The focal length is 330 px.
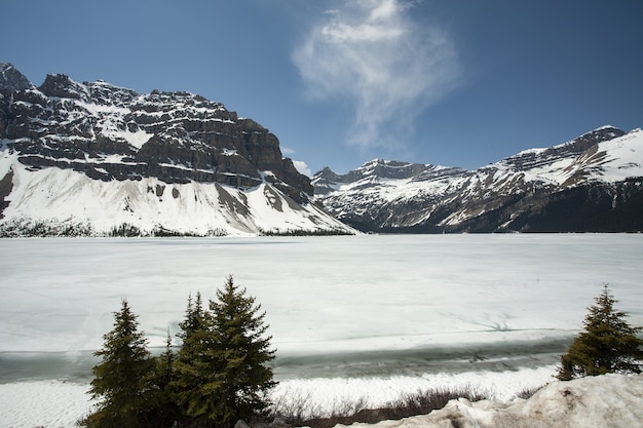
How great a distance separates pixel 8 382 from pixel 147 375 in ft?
29.0

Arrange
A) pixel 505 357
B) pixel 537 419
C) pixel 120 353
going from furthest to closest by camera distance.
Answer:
pixel 505 357, pixel 120 353, pixel 537 419

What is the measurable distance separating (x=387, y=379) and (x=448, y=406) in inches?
382

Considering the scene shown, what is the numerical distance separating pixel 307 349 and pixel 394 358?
189 inches

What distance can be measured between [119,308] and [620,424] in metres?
28.0

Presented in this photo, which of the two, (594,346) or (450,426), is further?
(594,346)

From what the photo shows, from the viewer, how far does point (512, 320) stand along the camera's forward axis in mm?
22625

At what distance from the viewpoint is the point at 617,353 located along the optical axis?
12.2m

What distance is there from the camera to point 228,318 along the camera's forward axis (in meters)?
11.0

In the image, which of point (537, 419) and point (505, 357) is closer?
point (537, 419)

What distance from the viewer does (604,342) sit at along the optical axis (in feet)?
39.9

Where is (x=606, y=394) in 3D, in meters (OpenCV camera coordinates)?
(4.72, 2.99, 5.40)

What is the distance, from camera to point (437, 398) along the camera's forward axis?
12398mm

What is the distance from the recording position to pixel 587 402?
534 centimetres

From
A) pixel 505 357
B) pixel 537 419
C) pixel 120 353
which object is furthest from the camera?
pixel 505 357

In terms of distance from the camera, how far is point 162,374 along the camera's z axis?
1166 centimetres

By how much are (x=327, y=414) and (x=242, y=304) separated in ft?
17.1

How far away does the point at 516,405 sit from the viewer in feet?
19.3

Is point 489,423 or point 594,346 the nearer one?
point 489,423

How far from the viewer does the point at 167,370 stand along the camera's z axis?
11.9 m

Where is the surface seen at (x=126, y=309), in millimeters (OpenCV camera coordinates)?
(-5991, 2940, 10039)

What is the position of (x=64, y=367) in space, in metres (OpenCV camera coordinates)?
(-12.41, 7.43, 15.73)

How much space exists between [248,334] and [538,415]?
690 inches
